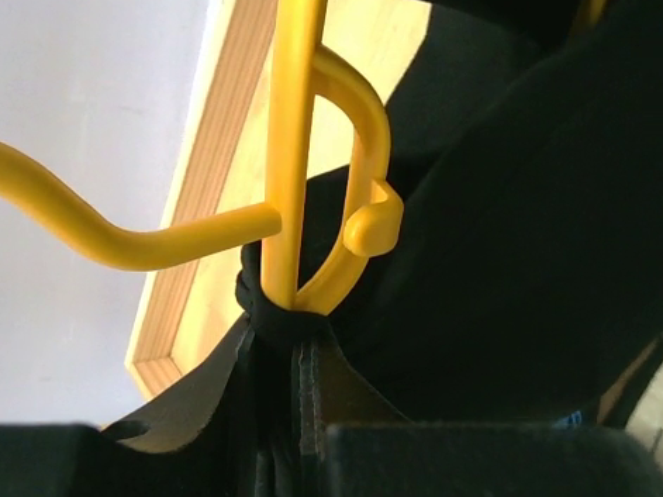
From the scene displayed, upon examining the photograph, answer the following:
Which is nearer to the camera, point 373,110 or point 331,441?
point 331,441

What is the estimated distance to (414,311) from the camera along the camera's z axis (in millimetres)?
130

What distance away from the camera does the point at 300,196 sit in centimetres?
10.1

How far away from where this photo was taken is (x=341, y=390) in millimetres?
90

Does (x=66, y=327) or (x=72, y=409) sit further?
(x=72, y=409)

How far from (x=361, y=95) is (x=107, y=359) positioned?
2.058 feet

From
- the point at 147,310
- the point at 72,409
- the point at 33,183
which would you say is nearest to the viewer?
the point at 33,183

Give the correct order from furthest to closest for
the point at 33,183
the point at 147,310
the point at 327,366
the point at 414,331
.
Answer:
the point at 147,310 > the point at 414,331 > the point at 327,366 > the point at 33,183

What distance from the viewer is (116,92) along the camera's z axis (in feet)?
1.74

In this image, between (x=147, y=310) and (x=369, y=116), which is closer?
(x=369, y=116)

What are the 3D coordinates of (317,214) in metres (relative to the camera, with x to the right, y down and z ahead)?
(-0.003, -0.008, 0.126)

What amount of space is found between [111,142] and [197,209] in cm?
11.5

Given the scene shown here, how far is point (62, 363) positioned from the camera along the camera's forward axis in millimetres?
603

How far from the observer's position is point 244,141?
1.665ft

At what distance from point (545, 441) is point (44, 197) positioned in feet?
0.22

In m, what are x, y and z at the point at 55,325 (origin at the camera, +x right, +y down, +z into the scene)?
(-0.298, 0.083, 0.579)

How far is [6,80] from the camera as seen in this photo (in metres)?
0.46

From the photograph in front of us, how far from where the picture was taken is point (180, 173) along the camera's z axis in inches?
19.83

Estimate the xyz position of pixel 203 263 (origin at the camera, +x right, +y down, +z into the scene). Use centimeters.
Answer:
(-13.3, 1.6, 56.7)

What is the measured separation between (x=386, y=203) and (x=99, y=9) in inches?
19.52

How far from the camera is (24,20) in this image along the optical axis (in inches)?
17.94

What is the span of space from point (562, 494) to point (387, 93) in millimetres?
380
